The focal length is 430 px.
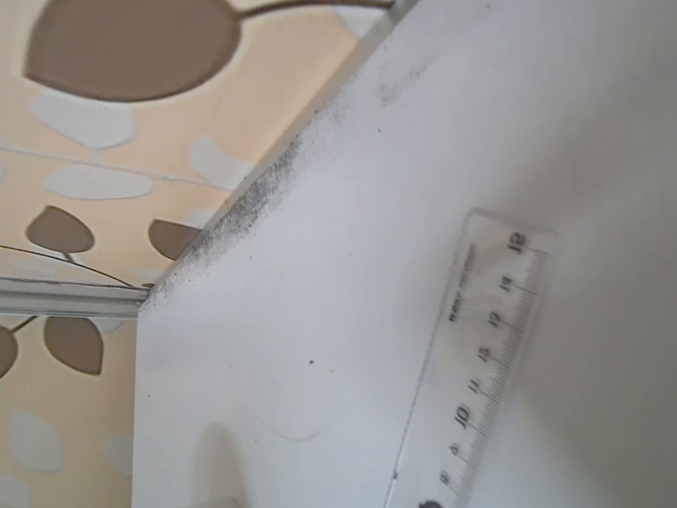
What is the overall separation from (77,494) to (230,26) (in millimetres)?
547

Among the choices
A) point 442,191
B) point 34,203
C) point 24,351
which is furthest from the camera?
point 24,351

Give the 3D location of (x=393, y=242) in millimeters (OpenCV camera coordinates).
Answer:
(21, -3, 164)

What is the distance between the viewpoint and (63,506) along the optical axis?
50.3cm

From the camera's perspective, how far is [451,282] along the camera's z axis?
0.139 m

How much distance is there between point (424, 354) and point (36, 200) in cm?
34.3

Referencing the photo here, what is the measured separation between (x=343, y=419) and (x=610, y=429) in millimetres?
105

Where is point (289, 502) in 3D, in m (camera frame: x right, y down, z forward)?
(-0.024, 0.115, 0.204)

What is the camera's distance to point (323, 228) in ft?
0.677

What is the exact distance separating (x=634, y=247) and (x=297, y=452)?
0.164 m

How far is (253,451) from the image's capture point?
0.789 ft

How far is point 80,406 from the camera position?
1.791ft

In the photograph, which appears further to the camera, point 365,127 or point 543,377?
point 365,127

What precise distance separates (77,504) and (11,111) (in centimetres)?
45.8

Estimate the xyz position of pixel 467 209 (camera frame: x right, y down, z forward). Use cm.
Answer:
(4.1, -1.3, 13.8)

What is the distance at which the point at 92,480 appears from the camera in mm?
526

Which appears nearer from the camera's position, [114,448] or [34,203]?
[34,203]

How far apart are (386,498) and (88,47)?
0.239 metres

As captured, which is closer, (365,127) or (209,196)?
(365,127)

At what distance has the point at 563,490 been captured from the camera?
101 millimetres

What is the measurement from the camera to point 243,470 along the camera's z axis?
25.0 centimetres

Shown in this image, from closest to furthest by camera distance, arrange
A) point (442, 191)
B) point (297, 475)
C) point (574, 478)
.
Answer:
1. point (574, 478)
2. point (442, 191)
3. point (297, 475)

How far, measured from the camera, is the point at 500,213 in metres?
0.127
